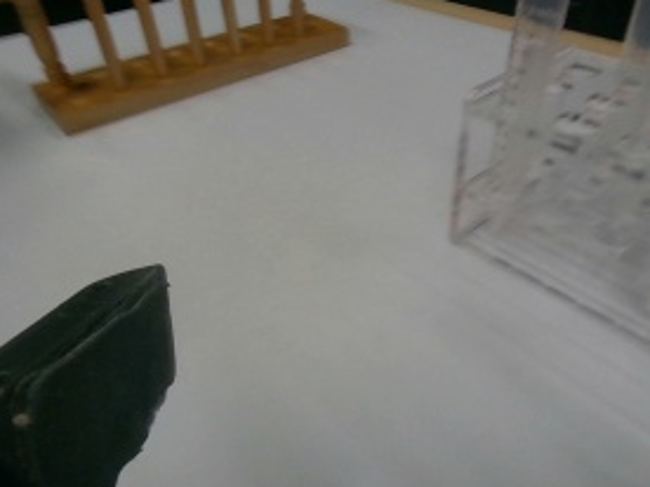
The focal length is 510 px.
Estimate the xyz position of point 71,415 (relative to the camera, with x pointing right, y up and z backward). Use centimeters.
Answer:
(-3.0, -2.1, -6.3)

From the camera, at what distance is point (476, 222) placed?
9.64 inches

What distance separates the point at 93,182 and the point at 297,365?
18.5 cm

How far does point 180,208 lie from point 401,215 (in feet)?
0.383

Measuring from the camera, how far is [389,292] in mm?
219

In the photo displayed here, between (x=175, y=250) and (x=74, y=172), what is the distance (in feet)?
0.356

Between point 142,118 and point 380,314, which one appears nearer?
point 380,314

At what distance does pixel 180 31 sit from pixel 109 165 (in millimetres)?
238

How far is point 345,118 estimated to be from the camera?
0.346 metres

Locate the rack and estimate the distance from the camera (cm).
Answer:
[625,210], 17.8 cm

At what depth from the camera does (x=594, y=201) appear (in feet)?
0.608

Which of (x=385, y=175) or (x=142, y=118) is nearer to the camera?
(x=385, y=175)

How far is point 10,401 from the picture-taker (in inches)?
2.20

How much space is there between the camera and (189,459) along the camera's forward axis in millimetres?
167

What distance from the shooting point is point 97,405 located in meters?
0.068

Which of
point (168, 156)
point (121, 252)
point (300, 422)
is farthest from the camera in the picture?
point (168, 156)

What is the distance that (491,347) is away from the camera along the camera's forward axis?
19.1cm

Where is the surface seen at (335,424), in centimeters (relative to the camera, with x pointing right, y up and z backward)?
(0.4, -6.1, -17.2)
